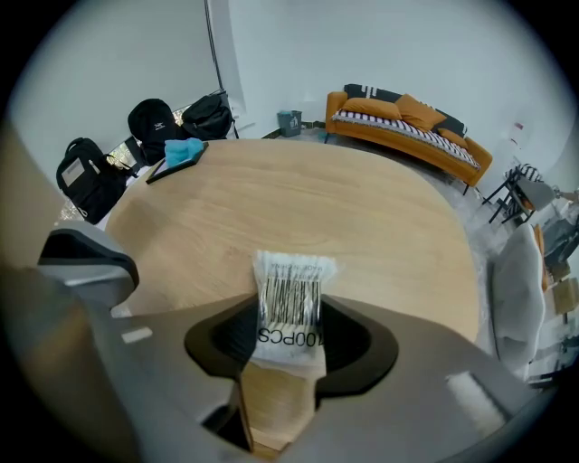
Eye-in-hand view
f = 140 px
Operator: I'd like to know how much farther the spot at pixel <261, 144> is than the spot at pixel <316, 176> from where the camera is. Reply in plain English.
Robot: I'd say 11 cm.
Operator: I'd like to know how much farther the spot at pixel <321, 159> is than the spot at pixel <182, 230> from where the camera is. Reply in plain English.
Robot: I'd say 8 cm.
Operator: I'd like to know how much farther the spot at pixel <327, 210> is than the spot at pixel <365, 255> from where the camera is. Reply in plain English.
Robot: I'd say 4 cm.
Operator: Please compute the straight-line distance between the spot at pixel <350, 176> and the spot at pixel <321, 159>. Reply in plain English.
Robot: About 8 cm apart.
